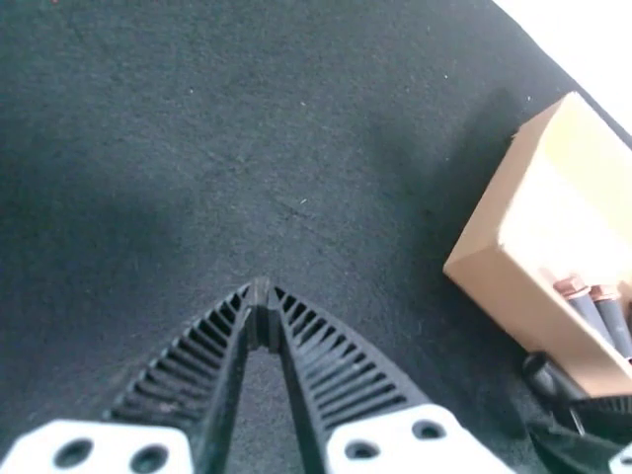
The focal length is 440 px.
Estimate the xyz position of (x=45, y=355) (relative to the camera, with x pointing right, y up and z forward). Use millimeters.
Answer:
(-112, -50, 185)

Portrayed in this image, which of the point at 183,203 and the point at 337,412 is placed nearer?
the point at 337,412

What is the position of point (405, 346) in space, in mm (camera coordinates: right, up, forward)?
(51, -64, 258)

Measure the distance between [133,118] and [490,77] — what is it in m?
0.312

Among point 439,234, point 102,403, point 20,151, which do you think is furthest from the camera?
point 439,234

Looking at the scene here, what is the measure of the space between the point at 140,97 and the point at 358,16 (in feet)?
0.658

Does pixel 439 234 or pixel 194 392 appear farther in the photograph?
pixel 439 234

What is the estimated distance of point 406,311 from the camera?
26.7cm

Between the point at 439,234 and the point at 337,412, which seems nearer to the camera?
the point at 337,412

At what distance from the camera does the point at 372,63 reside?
346 mm

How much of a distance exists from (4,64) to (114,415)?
22.9cm

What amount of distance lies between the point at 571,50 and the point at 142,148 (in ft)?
1.504

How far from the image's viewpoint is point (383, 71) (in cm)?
34.7

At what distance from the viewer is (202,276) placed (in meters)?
0.225

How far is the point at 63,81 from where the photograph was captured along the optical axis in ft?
0.787

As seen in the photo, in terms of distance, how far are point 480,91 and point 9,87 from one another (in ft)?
1.126

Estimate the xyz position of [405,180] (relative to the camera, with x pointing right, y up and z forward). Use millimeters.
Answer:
(61, 38, 310)

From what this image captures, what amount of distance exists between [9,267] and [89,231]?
35mm

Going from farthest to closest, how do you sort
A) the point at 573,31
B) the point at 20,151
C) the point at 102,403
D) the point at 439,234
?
the point at 573,31, the point at 439,234, the point at 20,151, the point at 102,403

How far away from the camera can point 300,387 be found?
9.3 cm

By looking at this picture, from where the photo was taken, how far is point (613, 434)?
23.2 cm

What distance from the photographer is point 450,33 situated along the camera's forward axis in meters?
0.408

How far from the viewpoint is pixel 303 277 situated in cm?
24.7
